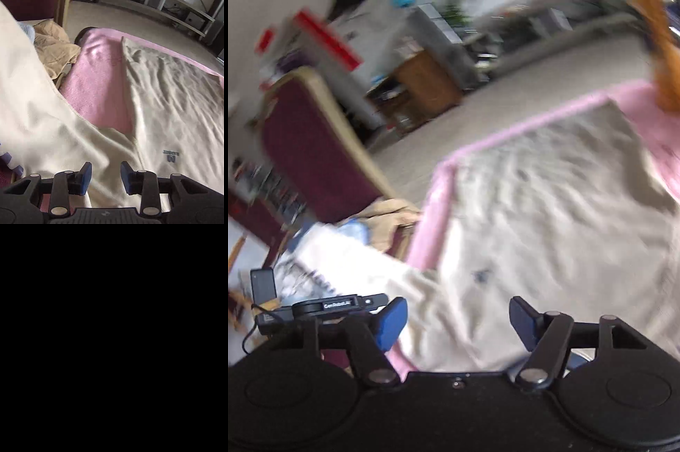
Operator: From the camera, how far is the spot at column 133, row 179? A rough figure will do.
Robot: Around 102 mm.
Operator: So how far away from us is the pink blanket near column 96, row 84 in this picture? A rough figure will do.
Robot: Around 311 mm.
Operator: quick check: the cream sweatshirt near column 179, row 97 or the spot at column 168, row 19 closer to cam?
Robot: The cream sweatshirt near column 179, row 97.
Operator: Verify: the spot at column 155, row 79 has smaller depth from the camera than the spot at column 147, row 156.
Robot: No.
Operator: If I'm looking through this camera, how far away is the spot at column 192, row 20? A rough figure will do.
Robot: Around 1813 mm.
